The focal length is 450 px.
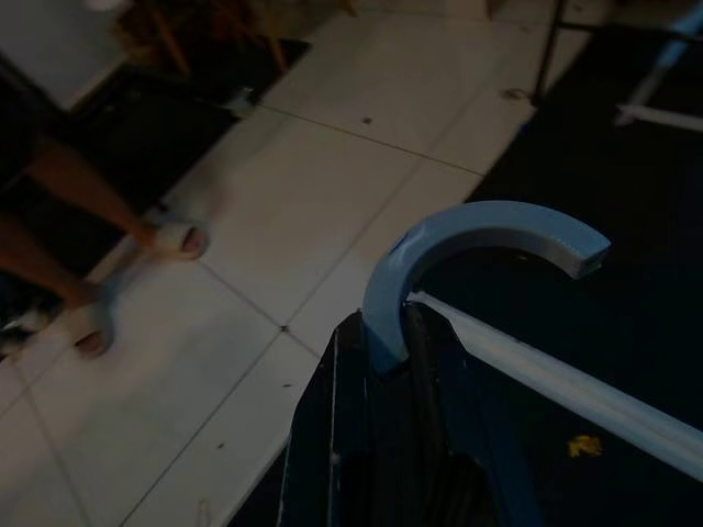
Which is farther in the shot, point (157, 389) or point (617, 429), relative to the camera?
point (157, 389)

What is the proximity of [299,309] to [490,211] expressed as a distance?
904 millimetres

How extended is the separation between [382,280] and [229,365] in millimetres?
948

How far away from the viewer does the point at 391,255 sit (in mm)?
105

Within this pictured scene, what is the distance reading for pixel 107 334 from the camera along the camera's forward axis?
1.18m

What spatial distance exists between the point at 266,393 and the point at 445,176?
2.064ft

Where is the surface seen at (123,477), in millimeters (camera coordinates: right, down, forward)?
(-476, 457, 928)

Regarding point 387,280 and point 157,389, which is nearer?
point 387,280

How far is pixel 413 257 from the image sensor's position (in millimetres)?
102

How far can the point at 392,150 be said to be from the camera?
117.0 centimetres

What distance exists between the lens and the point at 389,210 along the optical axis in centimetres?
106.0

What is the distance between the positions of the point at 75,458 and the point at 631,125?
1.40 m

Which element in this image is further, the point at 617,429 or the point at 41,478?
the point at 41,478

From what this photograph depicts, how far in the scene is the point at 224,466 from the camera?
85.5 cm

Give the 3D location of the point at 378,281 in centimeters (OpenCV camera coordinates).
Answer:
(0.6, 0.5, 10.1)

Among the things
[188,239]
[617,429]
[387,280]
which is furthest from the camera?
[188,239]

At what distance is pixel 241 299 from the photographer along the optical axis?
107.0 centimetres

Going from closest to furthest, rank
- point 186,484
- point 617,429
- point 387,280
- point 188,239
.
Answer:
point 387,280
point 617,429
point 186,484
point 188,239

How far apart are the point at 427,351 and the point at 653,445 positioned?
69.4 centimetres

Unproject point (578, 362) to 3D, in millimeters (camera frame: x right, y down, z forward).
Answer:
(355, 165, 699)

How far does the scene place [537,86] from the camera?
1044 mm

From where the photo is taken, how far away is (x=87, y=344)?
1.16 meters

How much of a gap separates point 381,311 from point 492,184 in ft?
3.10
